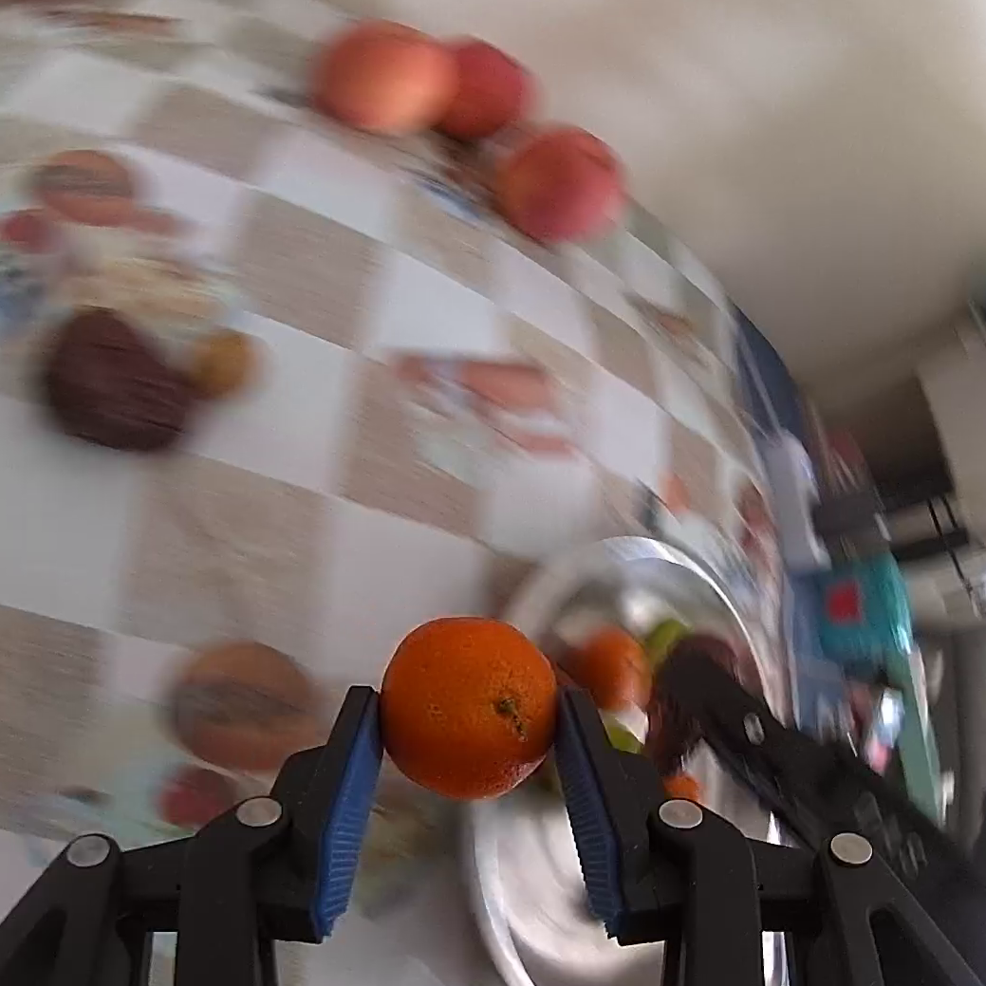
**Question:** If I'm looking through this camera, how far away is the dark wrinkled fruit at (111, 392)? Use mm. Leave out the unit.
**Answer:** 131

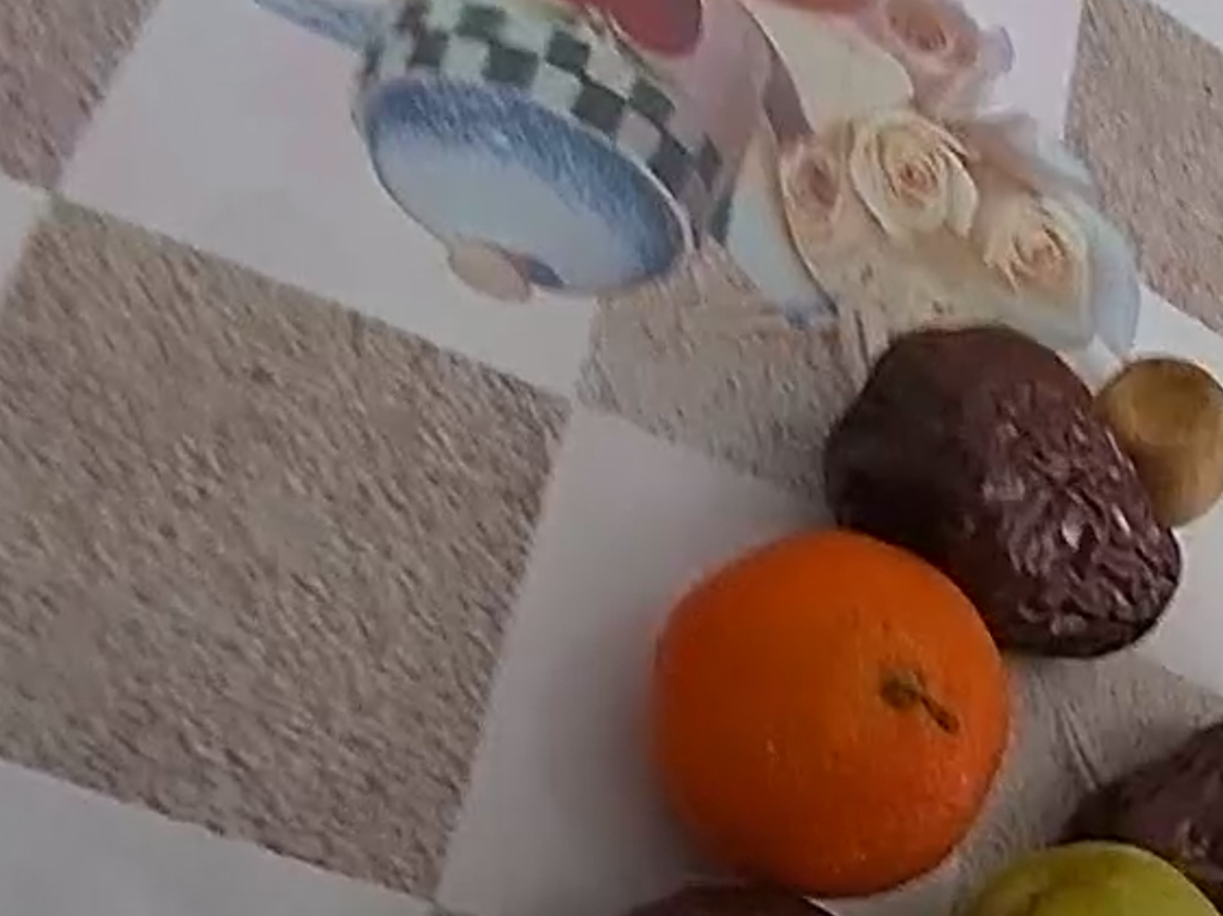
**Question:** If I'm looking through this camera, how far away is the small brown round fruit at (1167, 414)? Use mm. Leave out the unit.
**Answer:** 171

